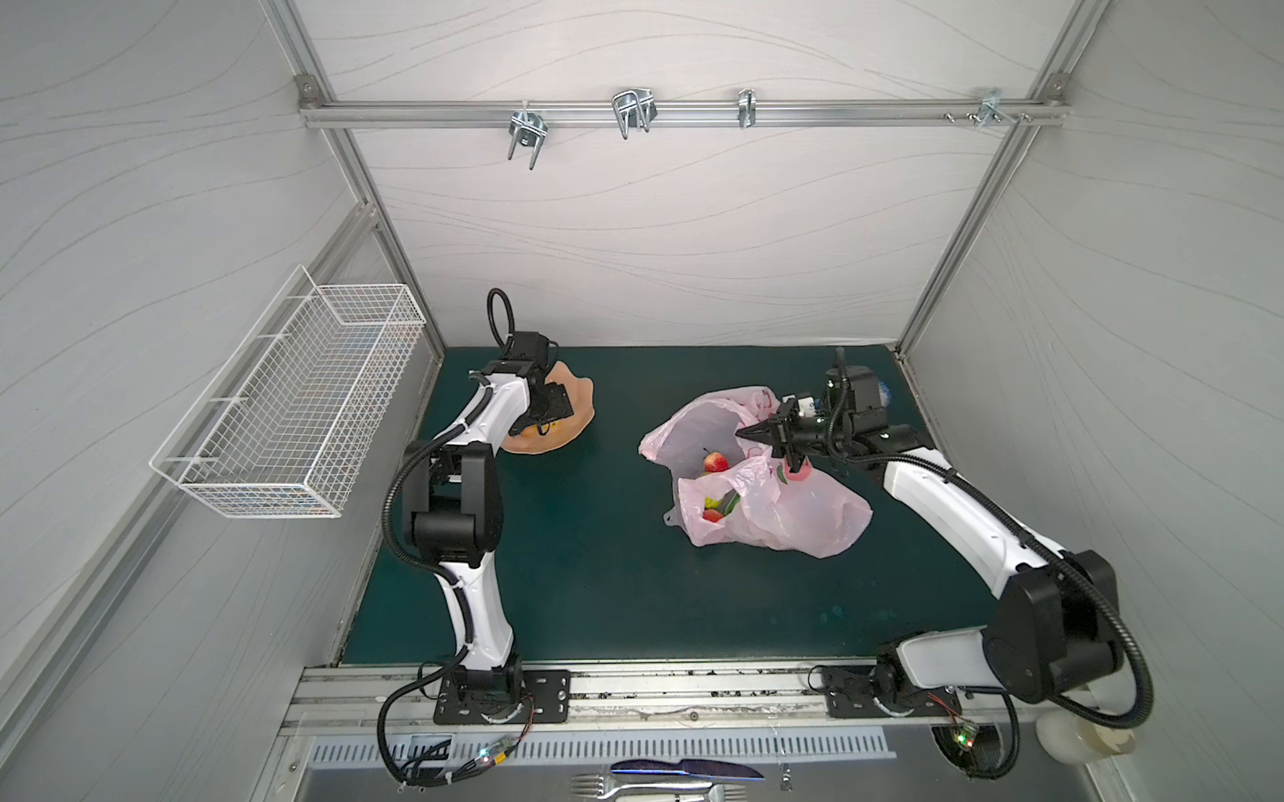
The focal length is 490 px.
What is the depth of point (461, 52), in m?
0.78
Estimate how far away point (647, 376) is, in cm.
108.0
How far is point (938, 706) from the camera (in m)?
0.74
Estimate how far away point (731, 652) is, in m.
0.80
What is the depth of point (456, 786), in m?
0.67
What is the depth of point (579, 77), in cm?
80.2
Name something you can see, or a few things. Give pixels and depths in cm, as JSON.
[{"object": "aluminium cross rail", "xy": [315, 115], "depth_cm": 79.5}, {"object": "white wire basket", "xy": [291, 422], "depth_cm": 70.1}, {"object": "silver fork", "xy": [586, 788], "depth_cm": 68.2}, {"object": "dark blue knife", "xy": [687, 768], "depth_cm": 69.6}]
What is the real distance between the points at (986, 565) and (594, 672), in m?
0.59
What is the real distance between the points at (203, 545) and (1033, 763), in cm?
116.6
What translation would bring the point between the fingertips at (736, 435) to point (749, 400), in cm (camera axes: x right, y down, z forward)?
3.3, -5.6, 6.3
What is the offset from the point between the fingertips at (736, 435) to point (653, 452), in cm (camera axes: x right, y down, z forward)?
-13.8, 3.8, 7.3
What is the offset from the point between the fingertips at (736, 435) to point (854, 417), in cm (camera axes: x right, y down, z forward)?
13.2, -3.7, -15.4
